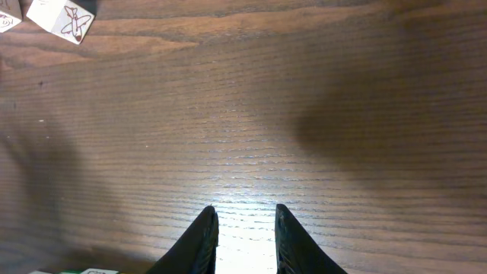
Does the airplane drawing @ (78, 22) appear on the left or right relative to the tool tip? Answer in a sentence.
Relative to my fingers, the airplane drawing @ (78, 22) is on my left.
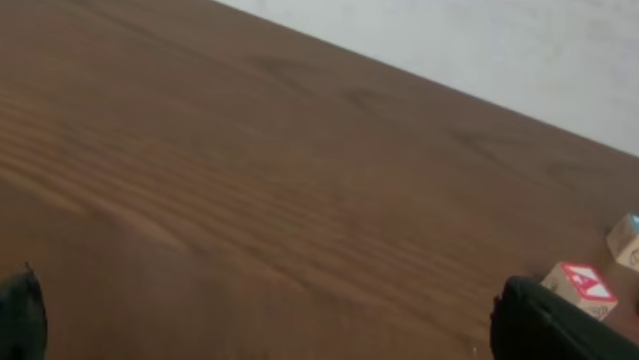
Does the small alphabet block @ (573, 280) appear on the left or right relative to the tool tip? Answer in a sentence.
Relative to my fingers, the small alphabet block @ (573, 280) is on my right.
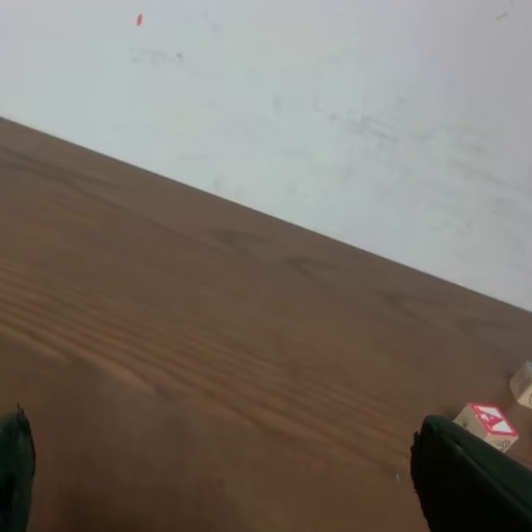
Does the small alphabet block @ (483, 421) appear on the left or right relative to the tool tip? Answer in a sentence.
Relative to my fingers, the small alphabet block @ (483, 421) is on my right.
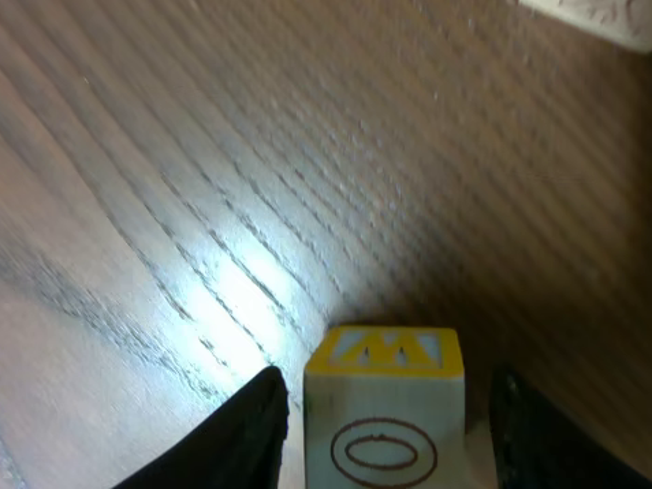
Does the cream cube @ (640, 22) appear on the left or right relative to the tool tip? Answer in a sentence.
Relative to my fingers, the cream cube @ (640, 22) is on my right.
